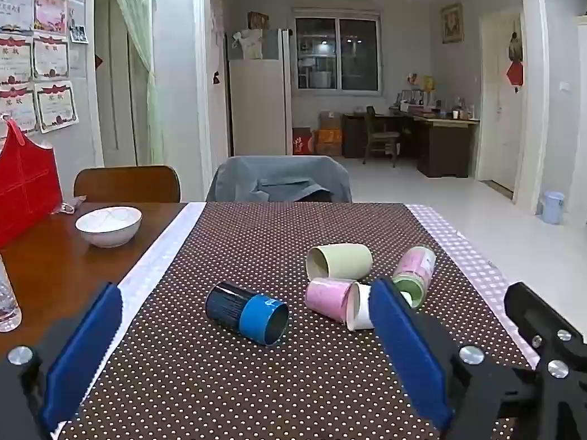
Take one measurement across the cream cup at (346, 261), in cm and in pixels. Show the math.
Real size ≈ 12.5 cm
Endpoints: (305, 261), (373, 261)
Apparent size = 373 - 305 = 68 px
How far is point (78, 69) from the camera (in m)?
1.473
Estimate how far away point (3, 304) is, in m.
0.454
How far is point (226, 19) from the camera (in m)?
3.824
